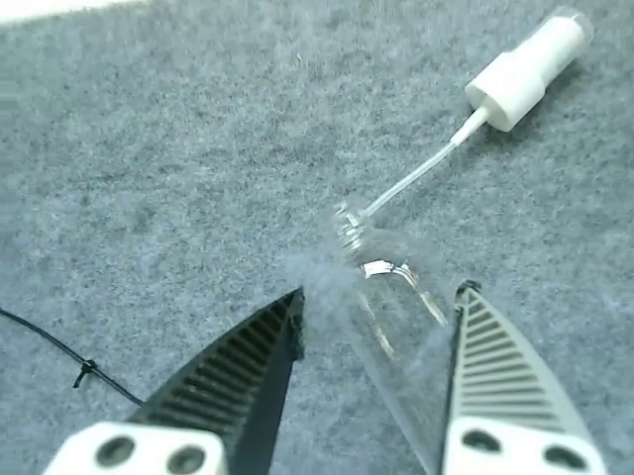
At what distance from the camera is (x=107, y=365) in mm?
206

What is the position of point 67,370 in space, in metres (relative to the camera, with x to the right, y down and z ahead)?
(-0.116, 0.062, 0.210)

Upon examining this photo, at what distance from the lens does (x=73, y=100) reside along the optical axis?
0.212 m

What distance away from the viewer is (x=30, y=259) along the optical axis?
0.215 meters

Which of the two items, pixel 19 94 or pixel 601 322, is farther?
pixel 19 94

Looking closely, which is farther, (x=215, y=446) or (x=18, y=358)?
(x=18, y=358)

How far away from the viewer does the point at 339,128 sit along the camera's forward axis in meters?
0.187

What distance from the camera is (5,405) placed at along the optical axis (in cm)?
21.6

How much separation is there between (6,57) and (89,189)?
8.3 cm

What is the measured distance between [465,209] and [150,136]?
0.141 meters

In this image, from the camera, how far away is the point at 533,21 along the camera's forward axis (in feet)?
0.565

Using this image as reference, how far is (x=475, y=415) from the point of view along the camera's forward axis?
0.082 meters

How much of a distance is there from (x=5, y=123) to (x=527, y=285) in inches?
9.83

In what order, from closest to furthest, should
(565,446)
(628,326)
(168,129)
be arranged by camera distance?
(565,446)
(628,326)
(168,129)

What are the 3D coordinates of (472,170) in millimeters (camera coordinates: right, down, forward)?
(61, -26, 176)

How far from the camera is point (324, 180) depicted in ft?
0.615

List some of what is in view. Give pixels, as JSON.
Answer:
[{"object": "uncapped clear bottle", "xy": [396, 317]}]

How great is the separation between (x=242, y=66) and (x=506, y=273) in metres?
0.140
